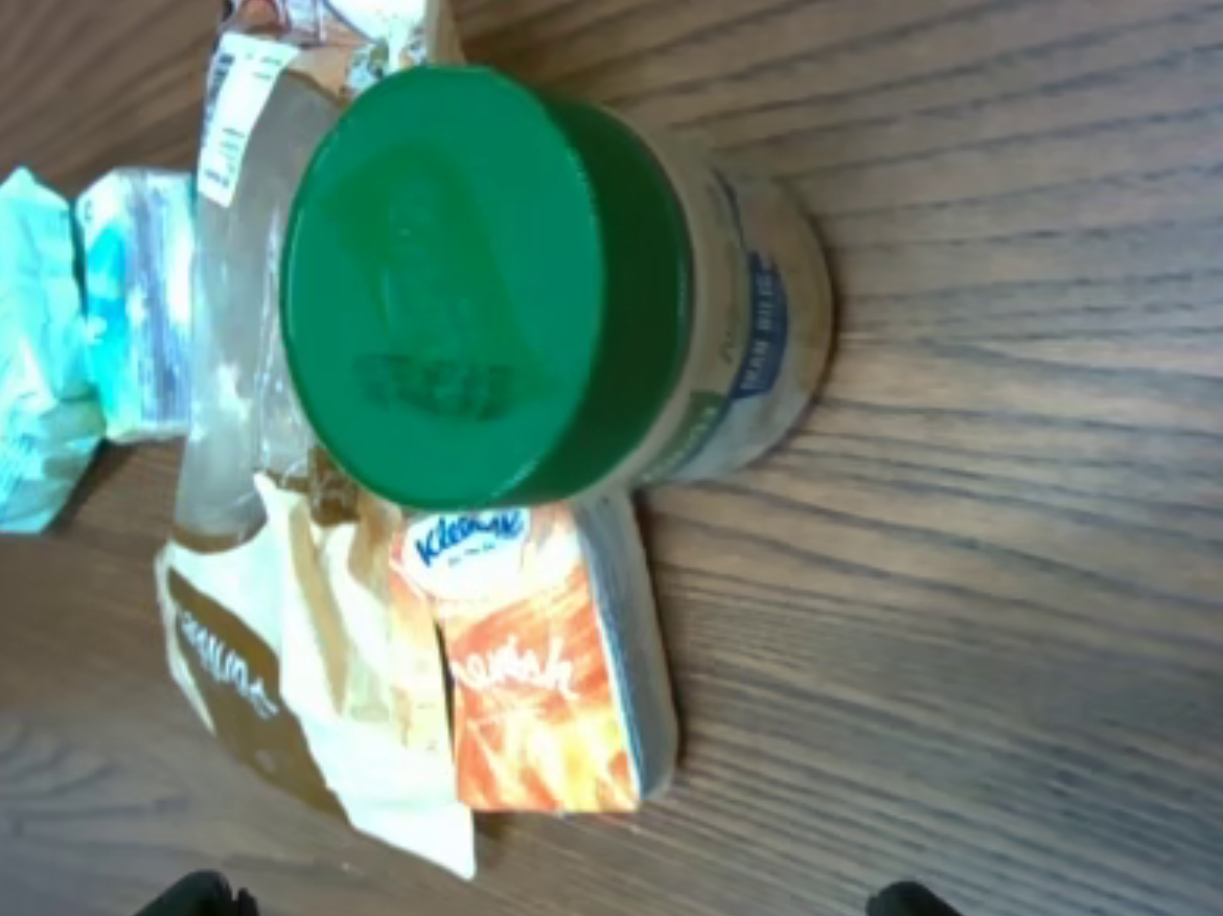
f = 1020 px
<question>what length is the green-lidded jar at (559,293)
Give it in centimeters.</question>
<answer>9.7 cm.</answer>
